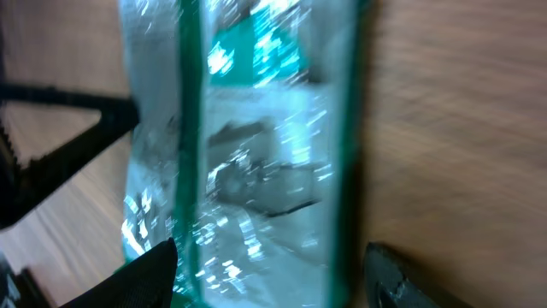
Prompt: Work out how far the point at <308, 116> is from the camera's viewpoint. Report lengths in mm. A rough figure will do.
Response: That's 94 millimeters.

Prompt: Work out how far the point at <135, 139> is from the camera's viewpoint. Report lengths in mm. A rough figure will do.
Response: That's 160 millimeters.

Prompt: Work out how far the point at <259, 161> is from the camera's viewpoint. Report lengths in mm. A rough figure will do.
Response: That's 108 millimeters.

Prompt: Work out how far the point at <18, 232> is from the camera's viewpoint. Report lengths in mm. A rough figure will do.
Response: That's 366 millimeters.

Prompt: Work out how far the point at <201, 265> is from the camera's viewpoint. Report lengths in mm. A rough figure will do.
Response: That's 135 millimeters.

Prompt: Work out how far the point at <397, 46> is from the camera's viewpoint. Report lengths in mm. A rough figure will do.
Response: That's 83 millimeters.

Prompt: Judge whether the point at <503, 199> lies more than 43 millimeters away from the camera.
Response: yes

Prompt: Not the pixel distance, the real one: how far is the point at <18, 232> from the point at <259, 161>, in mm? A rough figure will do.
Response: It comes to 433 millimeters.

